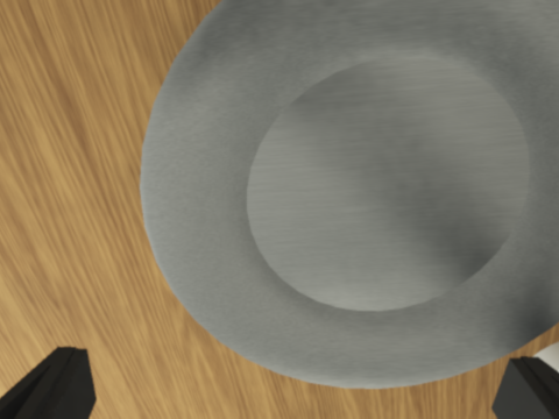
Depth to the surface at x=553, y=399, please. about 3.2 inches
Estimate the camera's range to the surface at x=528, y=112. about 8.4 inches
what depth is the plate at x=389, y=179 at about 9.0 inches
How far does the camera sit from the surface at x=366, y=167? about 8.9 inches
